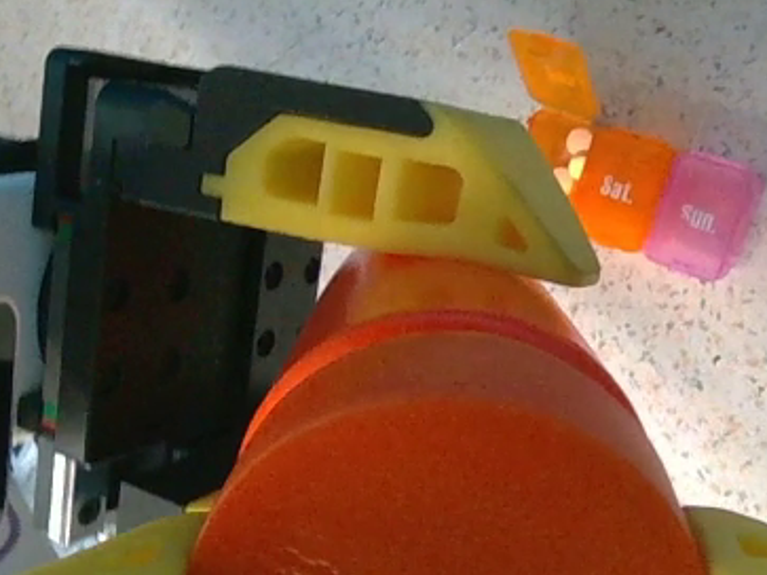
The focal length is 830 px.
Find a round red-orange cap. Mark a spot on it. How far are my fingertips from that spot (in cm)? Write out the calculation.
Where the fingertips would meet: pixel (450, 561), depth ≈ 9.3 cm
Round red-orange cap: pixel (446, 561), depth ≈ 7.4 cm
Ahead = object depth − fingertip depth = 7.4 − 9.3 = -1.9 cm
Right of the fingertips ≈ -0.1 cm
Down from the fingertips ≈ -0.7 cm
Straight-line distance = √(ahead² + right² + down²) = √((-1.9)² + (-0.1)² + (-0.7)²) = 2.0 cm
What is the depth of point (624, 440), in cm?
7.6
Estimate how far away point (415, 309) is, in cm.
10.1
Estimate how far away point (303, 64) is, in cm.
39.8
